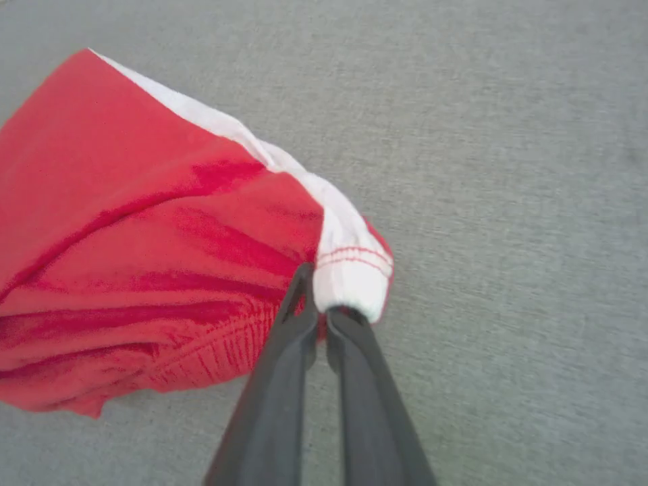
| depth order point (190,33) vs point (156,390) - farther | Point (190,33) |
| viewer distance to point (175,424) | 14 cm |
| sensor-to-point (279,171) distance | 14 cm |
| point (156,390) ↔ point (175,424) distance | 2 cm |
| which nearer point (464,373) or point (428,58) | Point (464,373) |
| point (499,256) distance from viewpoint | 14 cm |
